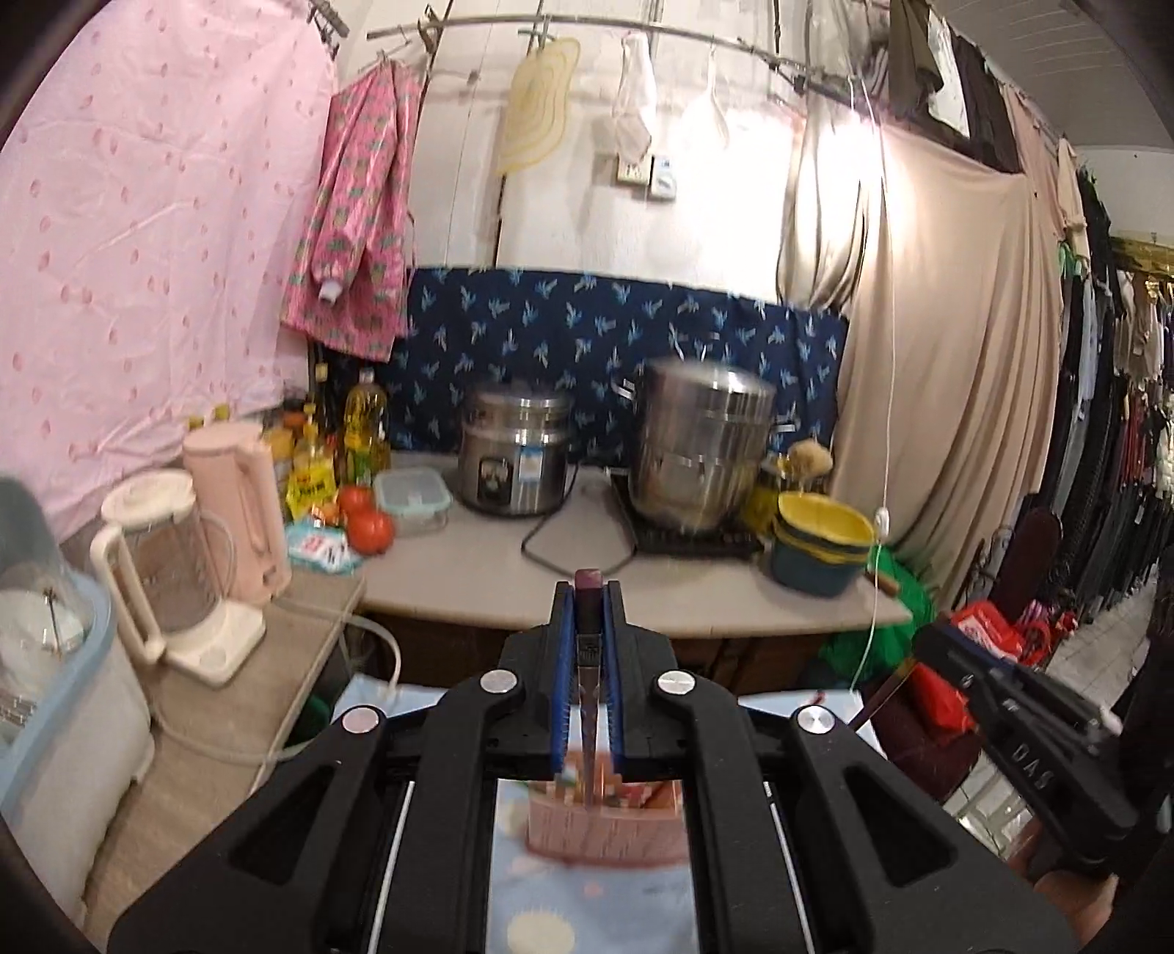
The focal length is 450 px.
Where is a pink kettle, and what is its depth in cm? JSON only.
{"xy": [232, 507], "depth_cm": 45.0}
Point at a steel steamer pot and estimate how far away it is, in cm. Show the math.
Location: (701, 456)
Opposite edges: (689, 532), (697, 361)
Apparent size = sqrt((697 - 689)^2 + (532 - 361)^2) = 171 px
Physical size: about 33.4 cm
Depth = focal length * physical size / apparent size = 450 * 33.4 / 171 = 87.9 cm
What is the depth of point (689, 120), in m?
0.83
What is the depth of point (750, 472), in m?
0.87
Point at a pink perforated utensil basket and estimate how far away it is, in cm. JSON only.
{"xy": [606, 830], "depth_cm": 29.3}
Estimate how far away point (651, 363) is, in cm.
86.5
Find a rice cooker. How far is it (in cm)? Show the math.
Location: (514, 459)
Opposite edges: (460, 445), (567, 454)
Apparent size = sqrt((567 - 460)^2 + (454 - 445)^2) = 107 px
Physical size: about 22.2 cm
Depth = focal length * physical size / apparent size = 450 * 22.2 / 107 = 93.4 cm
